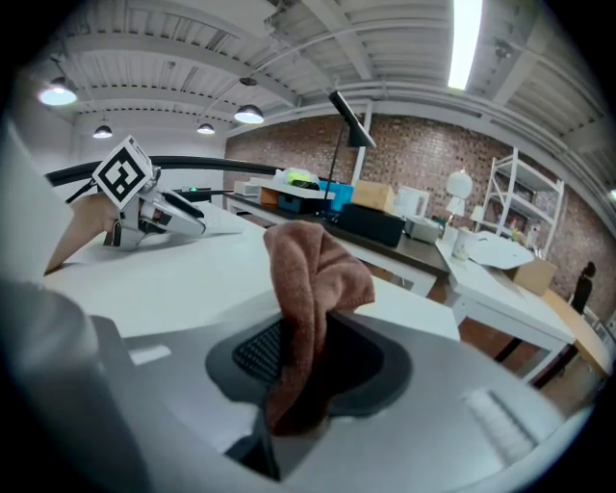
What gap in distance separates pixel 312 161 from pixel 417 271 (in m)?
3.083

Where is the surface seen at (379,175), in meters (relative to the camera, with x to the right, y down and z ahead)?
(1.170, -1.078, 2.163)

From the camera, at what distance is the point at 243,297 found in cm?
13.9

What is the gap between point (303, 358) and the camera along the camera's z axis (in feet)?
0.266

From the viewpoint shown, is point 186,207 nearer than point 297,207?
Yes

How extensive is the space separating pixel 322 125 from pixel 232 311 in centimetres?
343.6

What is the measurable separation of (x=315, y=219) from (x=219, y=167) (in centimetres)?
81.7

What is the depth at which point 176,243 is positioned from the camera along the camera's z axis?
20.6 centimetres

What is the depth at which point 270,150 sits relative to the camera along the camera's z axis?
137.09 inches

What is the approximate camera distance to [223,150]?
476.1 centimetres

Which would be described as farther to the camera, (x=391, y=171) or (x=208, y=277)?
(x=391, y=171)

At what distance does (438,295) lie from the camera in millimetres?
1345

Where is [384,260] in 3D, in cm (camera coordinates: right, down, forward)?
(22.1, 5.9, 39.8)

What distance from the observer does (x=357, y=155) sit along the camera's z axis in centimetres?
231.1

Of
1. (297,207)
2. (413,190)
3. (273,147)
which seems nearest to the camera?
(297,207)

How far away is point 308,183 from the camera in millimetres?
557

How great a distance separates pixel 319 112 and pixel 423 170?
2.349m

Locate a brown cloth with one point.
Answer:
(309, 288)
